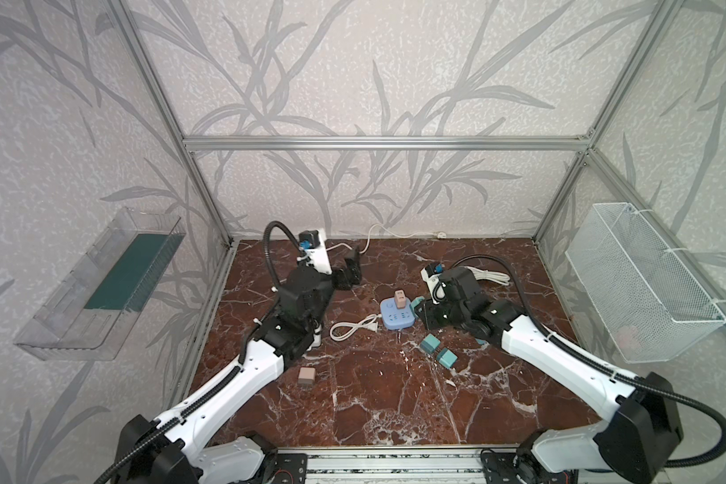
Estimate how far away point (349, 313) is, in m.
1.044
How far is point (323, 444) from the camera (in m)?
0.800
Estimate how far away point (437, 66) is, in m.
0.837
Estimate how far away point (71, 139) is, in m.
0.632
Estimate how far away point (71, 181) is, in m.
0.634
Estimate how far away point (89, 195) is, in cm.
67.3
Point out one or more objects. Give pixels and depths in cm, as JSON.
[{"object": "white wire mesh basket", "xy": [643, 312], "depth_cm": 79.0}]
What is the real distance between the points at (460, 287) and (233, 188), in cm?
86.1
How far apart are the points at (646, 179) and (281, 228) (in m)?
0.886
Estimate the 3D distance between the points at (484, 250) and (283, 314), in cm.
86.4
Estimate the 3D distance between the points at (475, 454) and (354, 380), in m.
0.348
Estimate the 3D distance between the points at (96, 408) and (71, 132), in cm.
56.5
